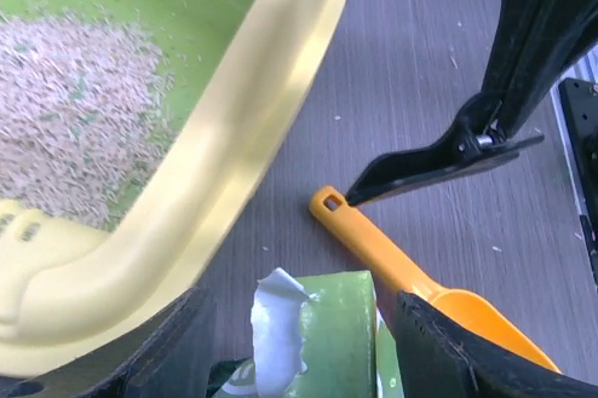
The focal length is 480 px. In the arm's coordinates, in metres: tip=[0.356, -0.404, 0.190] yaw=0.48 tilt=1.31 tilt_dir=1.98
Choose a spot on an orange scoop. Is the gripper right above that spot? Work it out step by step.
Orange scoop: pixel (344, 221)
Going straight down, the gripper lands at: (303, 300)
Offset right in the image ~ 0.061 m
Offset up in the image ~ 0.104 m
Image right, in the arm's axes = (cos(yaw), sin(yaw)) = (cos(0.48), sin(0.48)) = (0.887, 0.462)
Image up, in the arm's axes = (-sin(yaw), cos(yaw)) = (-0.462, 0.887)
Move = offset right * image right + offset up * image up = 0.061 * (0.887, 0.462) + 0.104 * (-0.462, 0.887) = (0.006, 0.120) m
New position = tip + move = (0.356, -0.404) + (0.006, 0.120) = (0.362, -0.284) m
Distance to move = sqrt(0.006**2 + 0.120**2) = 0.120 m
Lined up (within 0.02 m)? 0.120 >= 0.02, so no
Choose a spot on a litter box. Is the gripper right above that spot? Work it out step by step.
Litter box: pixel (32, 288)
Going straight down, the gripper lands at: (303, 300)
Offset right in the image ~ -0.097 m
Offset up in the image ~ 0.015 m
Image right, in the arm's axes = (cos(yaw), sin(yaw)) = (cos(0.48), sin(0.48)) = (0.887, 0.462)
Image up, in the arm's axes = (-sin(yaw), cos(yaw)) = (-0.462, 0.887)
Move = offset right * image right + offset up * image up = -0.097 * (0.887, 0.462) + 0.015 * (-0.462, 0.887) = (-0.093, -0.032) m
New position = tip + move = (0.356, -0.404) + (-0.093, -0.032) = (0.263, -0.436) m
Distance to move = sqrt((-0.093)**2 + (-0.032)**2) = 0.098 m
Lined up (within 0.02 m)? 0.098 >= 0.02, so no
